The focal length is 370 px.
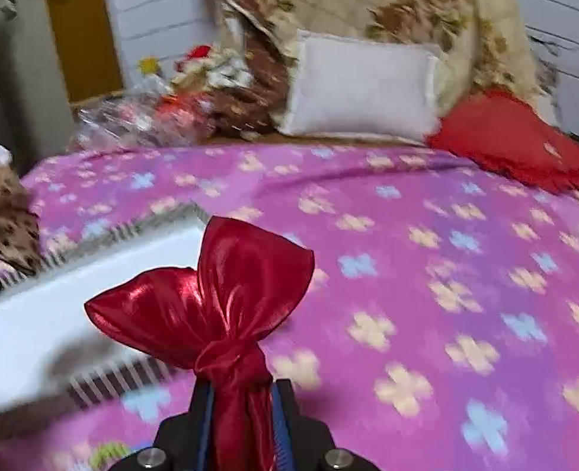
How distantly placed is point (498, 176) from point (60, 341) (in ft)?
2.386

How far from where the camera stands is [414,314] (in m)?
0.310

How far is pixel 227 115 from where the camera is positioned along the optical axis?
0.967 m

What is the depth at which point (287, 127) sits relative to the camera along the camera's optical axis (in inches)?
37.85

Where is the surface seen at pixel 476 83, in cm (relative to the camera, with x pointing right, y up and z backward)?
(54.5, 45.3, -88.4)

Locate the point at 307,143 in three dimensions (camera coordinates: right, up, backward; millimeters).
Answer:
(49, 237, -912)

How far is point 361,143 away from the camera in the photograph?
88.5 centimetres

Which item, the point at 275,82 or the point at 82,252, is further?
the point at 275,82

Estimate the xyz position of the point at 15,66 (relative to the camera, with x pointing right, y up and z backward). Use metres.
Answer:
(-1.308, 0.940, -1.298)

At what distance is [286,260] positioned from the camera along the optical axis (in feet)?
0.452

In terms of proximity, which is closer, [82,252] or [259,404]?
[259,404]

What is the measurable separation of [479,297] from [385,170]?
1.025 feet

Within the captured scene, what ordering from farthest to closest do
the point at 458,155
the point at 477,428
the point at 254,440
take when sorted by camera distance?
the point at 458,155 → the point at 477,428 → the point at 254,440

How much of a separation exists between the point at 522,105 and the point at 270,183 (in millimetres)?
731

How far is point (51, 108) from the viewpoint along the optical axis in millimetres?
1392

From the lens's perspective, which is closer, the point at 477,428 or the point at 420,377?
the point at 477,428

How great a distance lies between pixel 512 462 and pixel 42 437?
13.83 inches

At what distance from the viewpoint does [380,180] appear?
0.575 m

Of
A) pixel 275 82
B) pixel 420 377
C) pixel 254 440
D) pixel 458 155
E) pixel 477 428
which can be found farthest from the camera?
pixel 275 82

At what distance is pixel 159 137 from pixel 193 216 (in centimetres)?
61.7

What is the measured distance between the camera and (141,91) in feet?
3.417

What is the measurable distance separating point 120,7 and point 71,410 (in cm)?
145.4

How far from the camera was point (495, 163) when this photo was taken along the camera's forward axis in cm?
61.9
